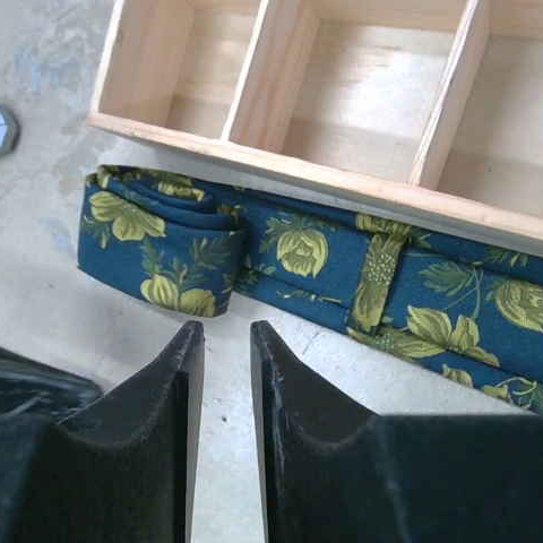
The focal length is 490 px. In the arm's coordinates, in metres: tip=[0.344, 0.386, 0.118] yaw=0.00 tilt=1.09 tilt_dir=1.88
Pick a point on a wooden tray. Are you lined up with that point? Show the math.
Wooden tray: at (492, 118)
Where the gripper would land, going straight down: (325, 330)
Error right in the picture ≈ 0.074 m
Error up in the picture ≈ 0.085 m
Picture right, in the arm's axes = (cos(yaw), sin(yaw)) = (cos(0.00), sin(0.00)) = (1.000, 0.000)
Picture up, in the arm's axes = (-sin(yaw), cos(yaw)) = (0.000, 1.000)
Move = error right × picture right + error up × picture up = 0.074 × (1.000, 0.000) + 0.085 × (0.000, 1.000) = (0.074, 0.085) m
New position = tip + move = (0.344, 0.386) + (0.074, 0.085) = (0.418, 0.471) m
Length of the move = √(0.074² + 0.085²) = 0.113 m
Lined up (within 0.02 m)? 0.113 ≥ 0.02, so no
